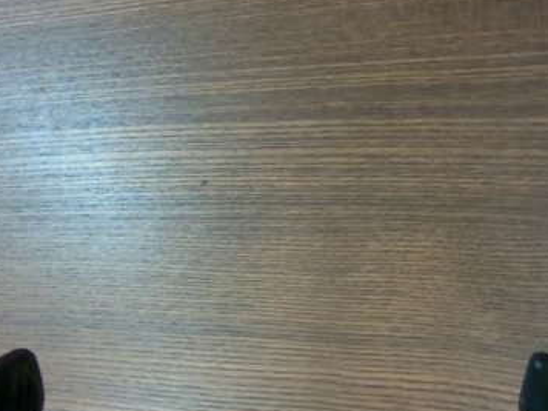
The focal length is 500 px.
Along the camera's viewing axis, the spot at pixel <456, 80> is 207 mm out.
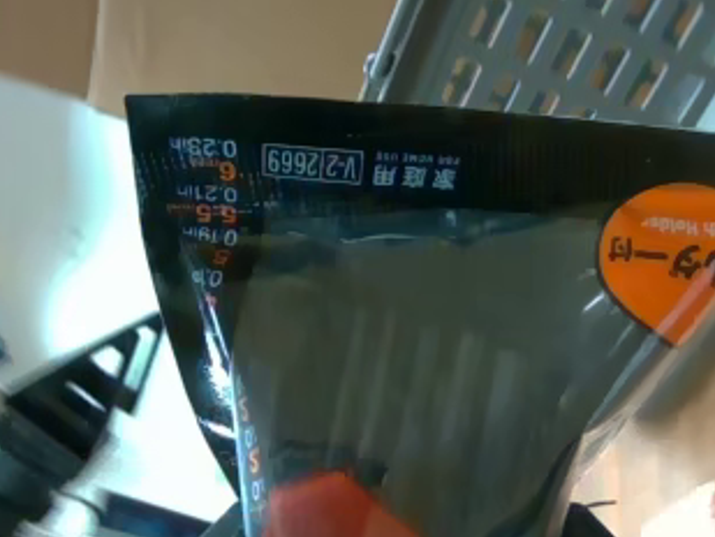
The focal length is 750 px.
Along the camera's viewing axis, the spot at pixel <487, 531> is 76 mm out.
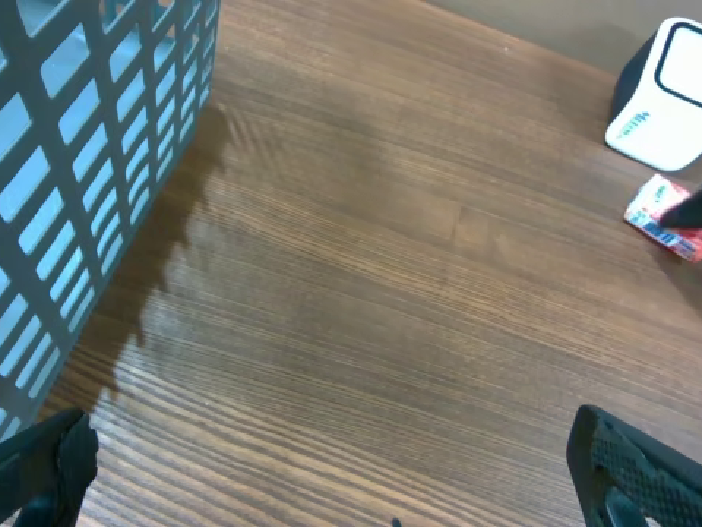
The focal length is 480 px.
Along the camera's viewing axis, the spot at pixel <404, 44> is 510 mm out.
